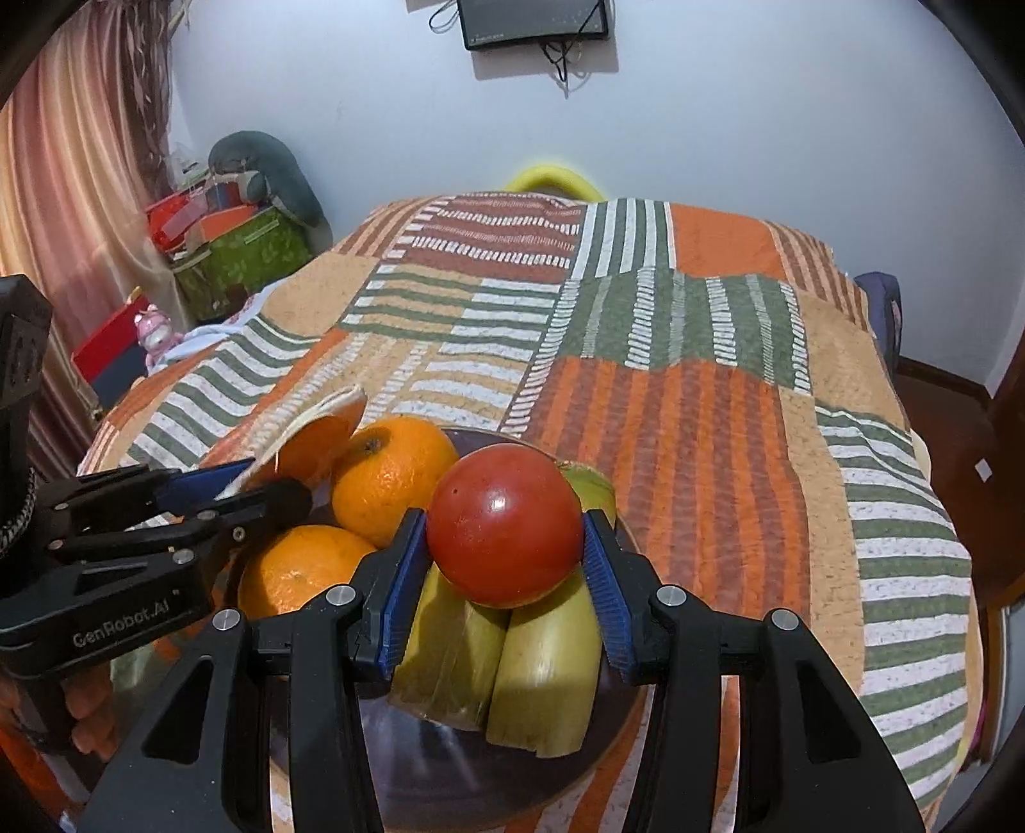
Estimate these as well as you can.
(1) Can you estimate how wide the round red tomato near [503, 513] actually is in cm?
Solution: 5
